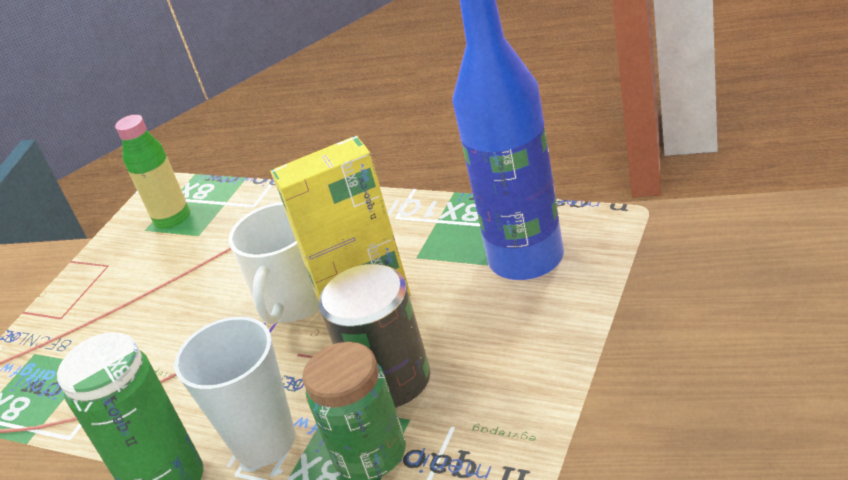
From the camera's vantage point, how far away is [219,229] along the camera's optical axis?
113.4 cm

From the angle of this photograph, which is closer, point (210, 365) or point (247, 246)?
point (210, 365)

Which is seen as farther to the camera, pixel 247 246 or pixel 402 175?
pixel 402 175

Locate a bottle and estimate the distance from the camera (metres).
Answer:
(152, 174), 1.113 metres

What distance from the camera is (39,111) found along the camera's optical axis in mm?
3104

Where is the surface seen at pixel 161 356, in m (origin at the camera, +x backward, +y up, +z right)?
(-0.982, -0.114, -0.258)

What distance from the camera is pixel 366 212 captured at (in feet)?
2.965

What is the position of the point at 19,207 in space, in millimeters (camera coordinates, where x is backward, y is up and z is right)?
(-2538, 83, -1027)

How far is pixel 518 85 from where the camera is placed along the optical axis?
0.846 meters

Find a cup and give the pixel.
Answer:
[244,399]

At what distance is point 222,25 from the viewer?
3375 mm

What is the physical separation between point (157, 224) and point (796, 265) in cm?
69.5

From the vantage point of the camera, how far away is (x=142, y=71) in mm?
3262

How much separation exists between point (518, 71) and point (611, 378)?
0.888 feet

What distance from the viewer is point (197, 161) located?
10.295ft

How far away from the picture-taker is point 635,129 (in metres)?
2.409

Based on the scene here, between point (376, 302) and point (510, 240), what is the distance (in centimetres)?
17.8

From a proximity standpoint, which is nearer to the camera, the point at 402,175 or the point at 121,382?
the point at 121,382

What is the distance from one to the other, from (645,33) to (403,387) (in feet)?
5.255
